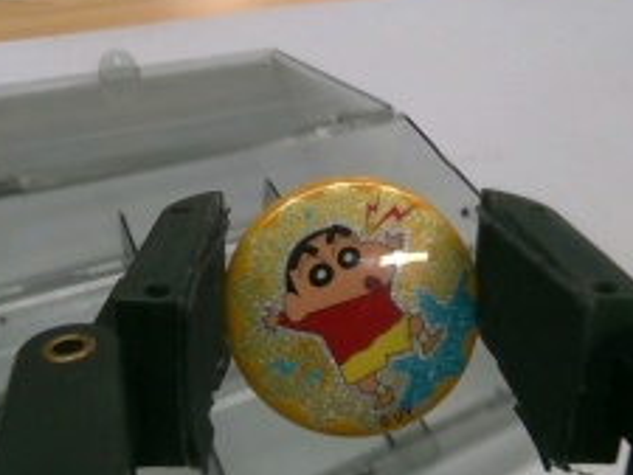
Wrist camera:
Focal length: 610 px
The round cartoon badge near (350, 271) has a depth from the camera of 9 cm.
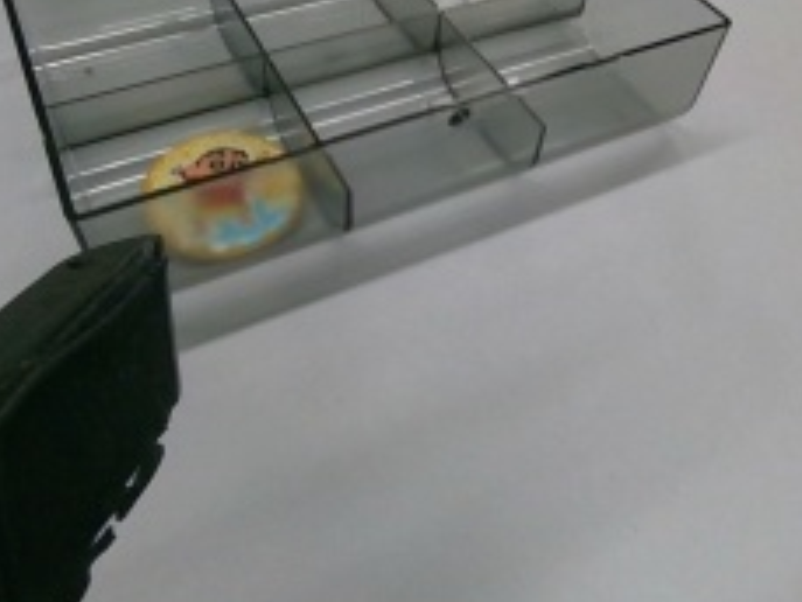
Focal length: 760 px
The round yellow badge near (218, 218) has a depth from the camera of 18 cm.
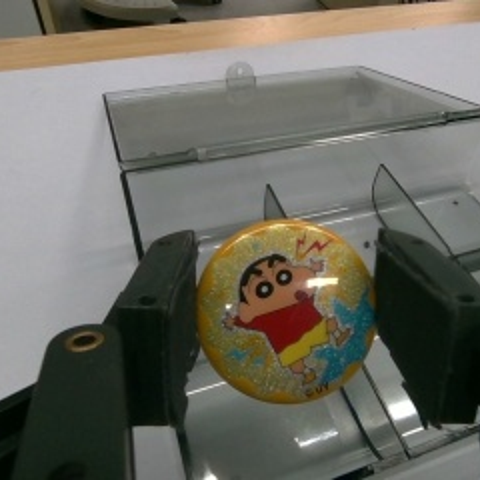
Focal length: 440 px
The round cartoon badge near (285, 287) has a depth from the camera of 9 cm.
